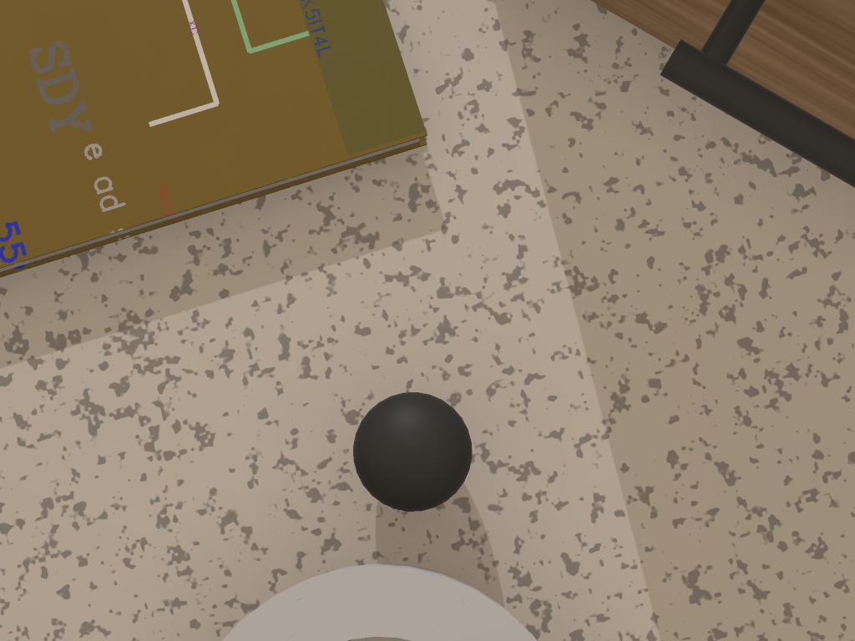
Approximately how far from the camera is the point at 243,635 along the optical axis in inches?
17.90

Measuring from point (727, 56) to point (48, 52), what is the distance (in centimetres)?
21.4

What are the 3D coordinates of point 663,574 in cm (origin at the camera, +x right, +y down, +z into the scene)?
(7.3, 7.9, 50.5)

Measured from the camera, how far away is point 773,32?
1.522 ft

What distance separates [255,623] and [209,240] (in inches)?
5.04

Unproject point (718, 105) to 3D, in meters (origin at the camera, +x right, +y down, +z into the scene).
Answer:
(0.077, -0.057, 0.433)

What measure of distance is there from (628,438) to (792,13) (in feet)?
0.466

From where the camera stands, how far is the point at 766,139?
52.3 centimetres

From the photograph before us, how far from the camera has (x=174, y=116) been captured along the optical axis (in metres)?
0.510

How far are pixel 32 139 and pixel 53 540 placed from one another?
0.408ft

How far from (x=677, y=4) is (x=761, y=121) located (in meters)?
0.069

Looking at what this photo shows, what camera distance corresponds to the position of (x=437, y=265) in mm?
517

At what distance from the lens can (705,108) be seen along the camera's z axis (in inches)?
20.63

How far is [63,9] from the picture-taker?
1.686 ft

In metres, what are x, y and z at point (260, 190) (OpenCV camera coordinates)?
(-0.053, -0.041, 0.518)

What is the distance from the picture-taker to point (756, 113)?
42.9 centimetres

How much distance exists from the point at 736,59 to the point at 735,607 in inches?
6.61

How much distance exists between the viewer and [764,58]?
0.485m
